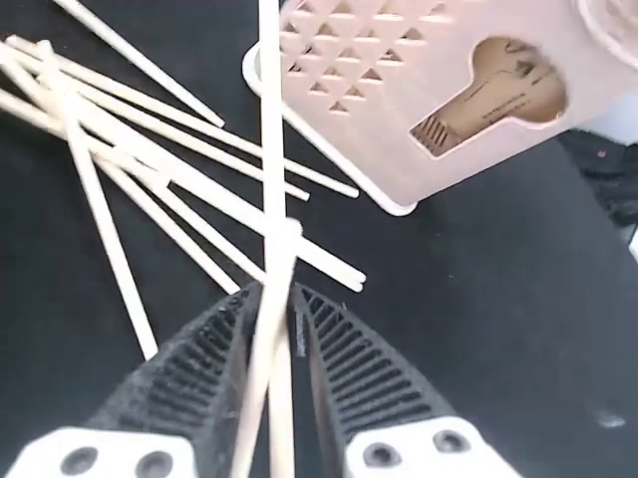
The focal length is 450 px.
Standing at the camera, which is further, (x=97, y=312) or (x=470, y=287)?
(x=470, y=287)

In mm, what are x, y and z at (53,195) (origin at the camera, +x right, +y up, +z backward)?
(-115, 16, -202)

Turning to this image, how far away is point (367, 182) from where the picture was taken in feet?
0.952

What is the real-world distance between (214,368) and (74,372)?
12.2 cm

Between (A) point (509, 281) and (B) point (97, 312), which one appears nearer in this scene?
(B) point (97, 312)

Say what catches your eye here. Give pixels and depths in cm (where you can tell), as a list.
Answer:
- basket (420, 100): 22.9 cm
- loose sticks (147, 153): 22.6 cm
- held stick (270, 150)

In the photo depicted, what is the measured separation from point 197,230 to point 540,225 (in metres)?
0.283

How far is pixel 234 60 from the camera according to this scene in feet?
0.882

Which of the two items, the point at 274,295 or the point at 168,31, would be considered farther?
the point at 168,31

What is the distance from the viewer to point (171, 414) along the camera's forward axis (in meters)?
0.084

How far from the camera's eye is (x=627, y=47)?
17.5 centimetres

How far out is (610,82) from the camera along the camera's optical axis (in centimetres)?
18.9

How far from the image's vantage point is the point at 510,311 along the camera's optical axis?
326mm

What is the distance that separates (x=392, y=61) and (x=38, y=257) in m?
0.183

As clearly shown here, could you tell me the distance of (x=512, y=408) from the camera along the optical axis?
29.9 centimetres

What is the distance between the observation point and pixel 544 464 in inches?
11.76

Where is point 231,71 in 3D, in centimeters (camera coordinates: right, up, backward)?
(-4.8, 9.4, -26.5)

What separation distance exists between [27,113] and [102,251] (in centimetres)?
7.2
